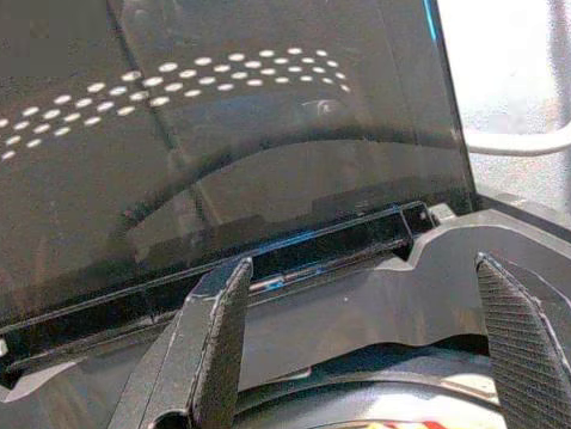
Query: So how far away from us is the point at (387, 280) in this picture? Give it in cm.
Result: roughly 36.9 centimetres
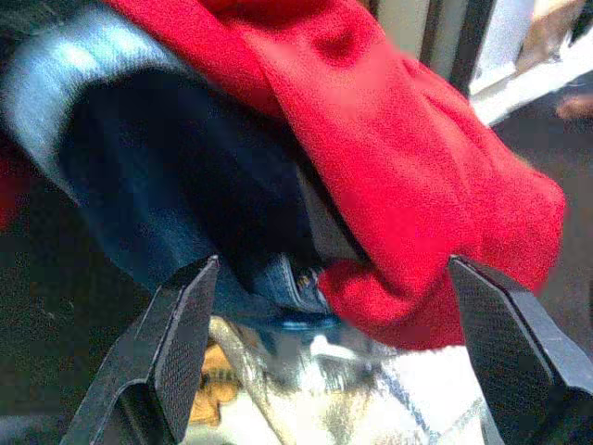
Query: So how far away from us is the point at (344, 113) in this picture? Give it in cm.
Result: roughly 12.2 centimetres
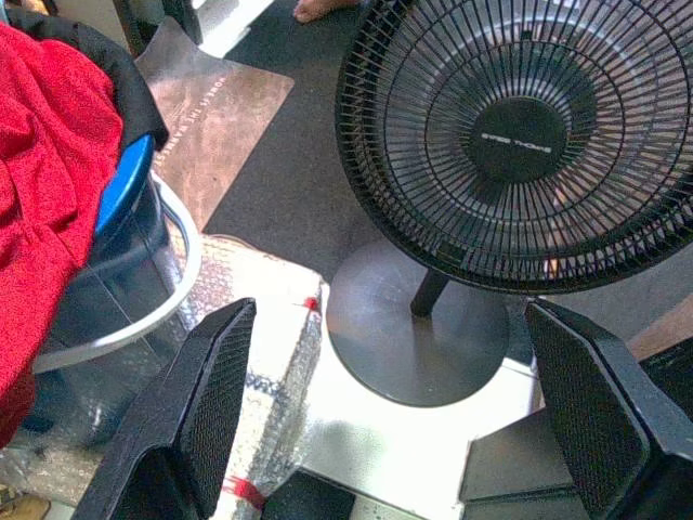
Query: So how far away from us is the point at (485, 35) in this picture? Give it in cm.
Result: roughly 32.2 centimetres
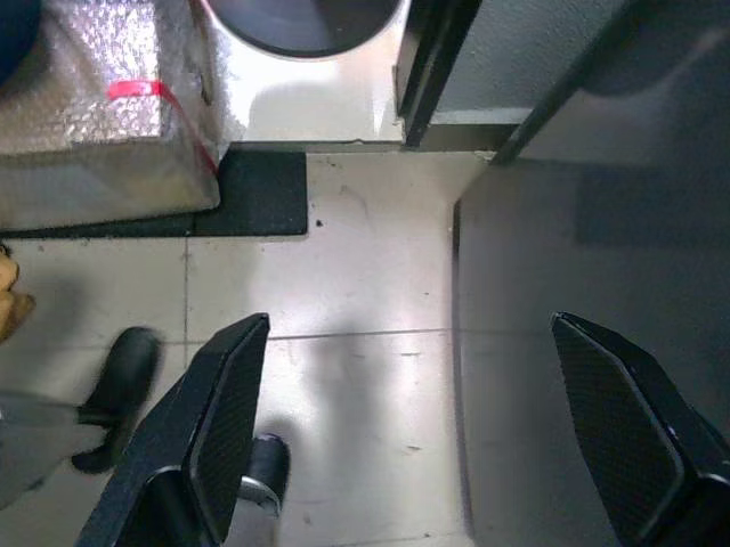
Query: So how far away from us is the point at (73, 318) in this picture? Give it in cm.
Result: roughly 68.0 centimetres
